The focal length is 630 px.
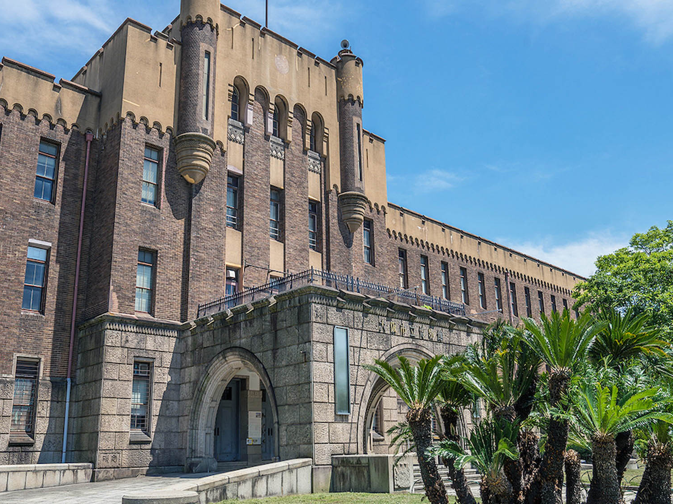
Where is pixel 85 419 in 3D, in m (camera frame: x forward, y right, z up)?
(19.78, -7.86, -5.25)

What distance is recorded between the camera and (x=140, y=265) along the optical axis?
70.3ft

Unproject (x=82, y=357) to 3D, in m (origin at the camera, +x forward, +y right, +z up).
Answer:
(20.57, -8.25, -3.44)

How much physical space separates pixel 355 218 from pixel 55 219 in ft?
39.6

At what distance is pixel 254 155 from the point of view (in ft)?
81.6

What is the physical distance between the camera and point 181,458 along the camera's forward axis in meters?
20.3

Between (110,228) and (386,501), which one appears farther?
(110,228)

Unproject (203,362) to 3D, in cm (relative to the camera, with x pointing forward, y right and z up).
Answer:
(2015, -422, -351)

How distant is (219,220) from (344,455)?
10342mm

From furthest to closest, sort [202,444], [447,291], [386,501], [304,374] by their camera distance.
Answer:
[447,291]
[202,444]
[304,374]
[386,501]

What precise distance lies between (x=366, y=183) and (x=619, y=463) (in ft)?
63.3

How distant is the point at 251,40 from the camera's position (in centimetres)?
2581

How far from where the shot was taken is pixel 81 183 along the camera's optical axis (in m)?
22.2

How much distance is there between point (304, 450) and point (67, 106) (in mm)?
14875

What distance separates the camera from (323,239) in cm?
2667

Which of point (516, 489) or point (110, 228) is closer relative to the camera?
point (516, 489)

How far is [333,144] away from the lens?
28015 mm

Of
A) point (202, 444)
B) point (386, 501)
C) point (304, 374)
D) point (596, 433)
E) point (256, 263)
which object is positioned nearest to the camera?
point (596, 433)

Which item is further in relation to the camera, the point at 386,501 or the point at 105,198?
the point at 105,198

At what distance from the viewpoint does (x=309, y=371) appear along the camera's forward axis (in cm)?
1642

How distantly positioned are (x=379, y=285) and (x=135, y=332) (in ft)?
26.2

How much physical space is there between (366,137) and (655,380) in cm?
1940

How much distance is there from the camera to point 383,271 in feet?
96.7
